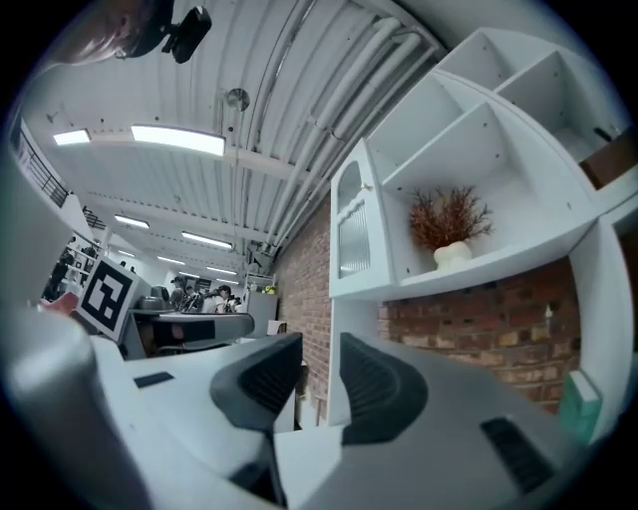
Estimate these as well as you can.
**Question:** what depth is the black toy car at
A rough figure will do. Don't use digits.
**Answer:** Not in view.

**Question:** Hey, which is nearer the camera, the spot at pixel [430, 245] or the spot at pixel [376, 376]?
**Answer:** The spot at pixel [376, 376].

